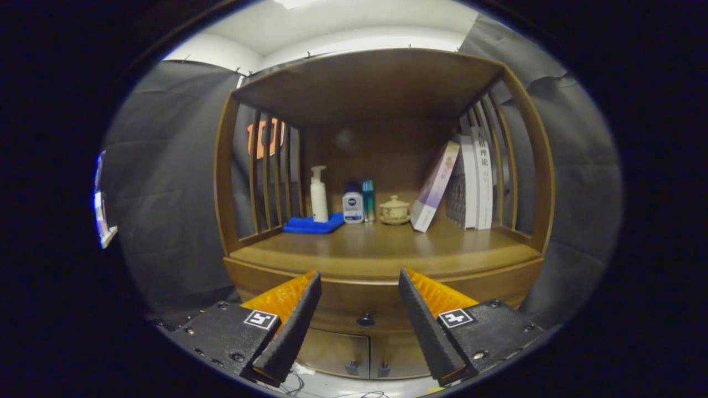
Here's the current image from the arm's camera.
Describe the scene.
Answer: A wooden cabinet with an open shelf stands against dark hanging sheets, seen through a round fisheye view. The shelf holds bottles, a folded cloth, a lidded pot and some books. Two gripper fingers reach in from the bottom of the view.
Determine the distance from the small dark knob located at [365, 319] to the white pump bottle located at [318, 194]. (Unit: m)
Answer: 0.390
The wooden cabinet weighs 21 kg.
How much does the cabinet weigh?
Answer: The cabinet weighs 21 kg.
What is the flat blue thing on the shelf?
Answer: It is a folded blue cloth.
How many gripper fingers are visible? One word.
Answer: Two
What's the z-distance of the small dark knob located at [365, 319] from the camera in m?
Answer: 0.191
